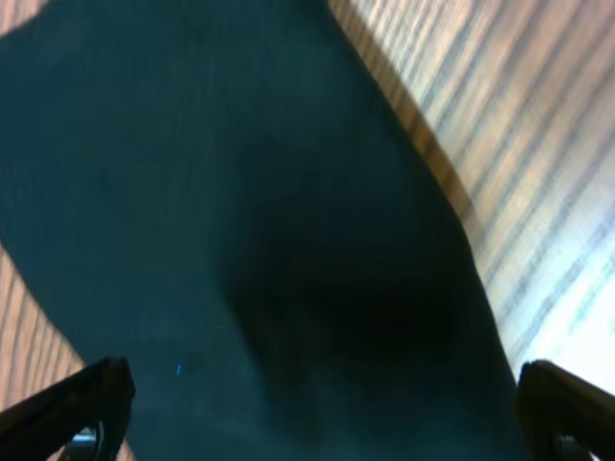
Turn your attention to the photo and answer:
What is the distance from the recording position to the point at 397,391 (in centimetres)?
15.0

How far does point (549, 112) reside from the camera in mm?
116

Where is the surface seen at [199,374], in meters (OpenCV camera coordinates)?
(-0.046, 0.061, 0.179)

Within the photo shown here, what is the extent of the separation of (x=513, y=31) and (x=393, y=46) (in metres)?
0.033

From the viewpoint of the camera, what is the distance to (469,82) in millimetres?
120

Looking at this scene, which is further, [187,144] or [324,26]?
[187,144]

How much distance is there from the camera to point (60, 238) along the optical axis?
0.183 m

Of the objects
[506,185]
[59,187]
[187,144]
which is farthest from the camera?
[59,187]

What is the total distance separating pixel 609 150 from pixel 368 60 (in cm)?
7.5

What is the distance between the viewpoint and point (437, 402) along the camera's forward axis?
0.146 m

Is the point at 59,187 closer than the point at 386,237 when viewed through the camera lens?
No

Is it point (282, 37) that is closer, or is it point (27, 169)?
point (282, 37)

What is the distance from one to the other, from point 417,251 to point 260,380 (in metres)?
0.084

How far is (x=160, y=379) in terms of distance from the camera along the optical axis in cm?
18.6

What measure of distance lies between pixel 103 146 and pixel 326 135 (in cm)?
9.0

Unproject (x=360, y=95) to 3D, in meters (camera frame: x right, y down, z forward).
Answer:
(0.017, -0.042, 0.128)

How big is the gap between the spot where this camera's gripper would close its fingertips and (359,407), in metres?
0.072

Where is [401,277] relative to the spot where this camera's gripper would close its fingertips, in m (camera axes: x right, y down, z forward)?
(0.028, -0.019, 0.043)

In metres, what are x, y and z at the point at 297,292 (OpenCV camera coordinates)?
(-0.003, 0.023, 0.152)

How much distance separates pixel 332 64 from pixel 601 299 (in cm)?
11.2

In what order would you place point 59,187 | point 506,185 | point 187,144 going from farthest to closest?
point 59,187 > point 187,144 > point 506,185

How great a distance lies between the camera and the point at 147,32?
144 mm

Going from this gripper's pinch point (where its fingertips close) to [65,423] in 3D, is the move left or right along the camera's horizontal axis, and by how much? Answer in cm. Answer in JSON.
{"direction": "left", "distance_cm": 4.6}

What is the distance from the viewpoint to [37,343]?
8.24 inches

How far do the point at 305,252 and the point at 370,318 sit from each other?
0.032 meters

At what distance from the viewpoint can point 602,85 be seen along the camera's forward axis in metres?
0.111

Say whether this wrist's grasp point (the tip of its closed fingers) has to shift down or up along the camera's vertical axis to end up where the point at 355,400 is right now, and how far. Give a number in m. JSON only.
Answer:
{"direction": "down", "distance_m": 0.030}
